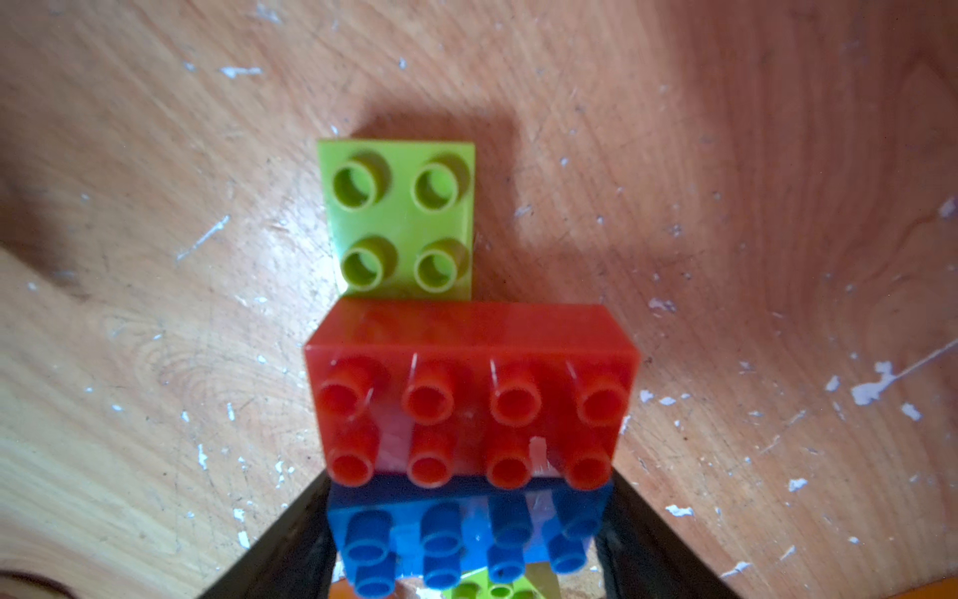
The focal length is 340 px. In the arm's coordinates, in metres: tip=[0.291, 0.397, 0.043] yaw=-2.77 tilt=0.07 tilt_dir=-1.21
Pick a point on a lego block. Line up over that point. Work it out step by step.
Lego block: at (397, 188)
Going straight down, the gripper lands at: (471, 484)
Error right in the image ≈ -0.016 m
Error up in the image ≈ 0.074 m
Image right, in the arm's axes = (cos(yaw), sin(yaw)) = (cos(-2.77), sin(-2.77)) = (-0.932, -0.363)
Image up, in the arm's axes = (-sin(yaw), cos(yaw)) = (0.363, -0.932)
Move = error right × image right + error up × image up = -0.016 × (-0.932, -0.363) + 0.074 × (0.363, -0.932) = (0.042, -0.063) m
New position = tip + move = (0.291, 0.397) + (0.042, -0.063) = (0.333, 0.334) m
Distance to move = √(0.042² + (-0.063)²) = 0.076 m
Lined up to begin with (within 0.02 m)? 0.076 ≥ 0.02, so no
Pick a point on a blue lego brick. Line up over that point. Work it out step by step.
Blue lego brick: at (407, 531)
Going straight down, the gripper lands at: (471, 484)
Error right in the image ≈ -0.015 m
Error up in the image ≈ 0.003 m
Image right, in the arm's axes = (cos(yaw), sin(yaw)) = (cos(-2.77), sin(-2.77)) = (-0.932, -0.363)
Image up, in the arm's axes = (-sin(yaw), cos(yaw)) = (0.363, -0.932)
Move = error right × image right + error up × image up = -0.015 × (-0.932, -0.363) + 0.003 × (0.363, -0.932) = (0.015, 0.003) m
New position = tip + move = (0.291, 0.397) + (0.015, 0.003) = (0.306, 0.400) m
Distance to move = √(0.015² + 0.003²) = 0.015 m
Lined up to begin with (within 0.02 m)? 0.015 < 0.02, so yes
